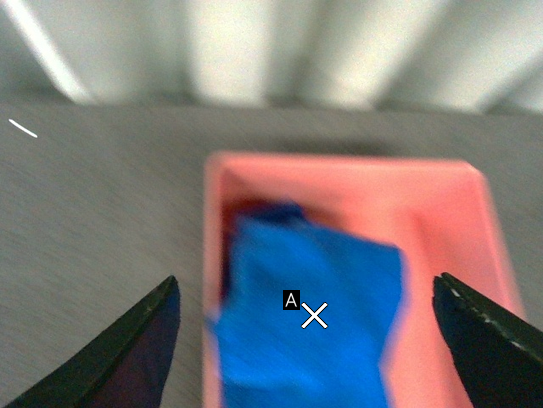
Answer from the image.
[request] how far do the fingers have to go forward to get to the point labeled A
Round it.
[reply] Looks like 10 centimetres.
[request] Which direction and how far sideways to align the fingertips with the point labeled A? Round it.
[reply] It's 2 centimetres to the right.
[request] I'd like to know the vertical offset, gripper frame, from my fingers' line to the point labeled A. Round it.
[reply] Moving 12 centimetres down aligns it.
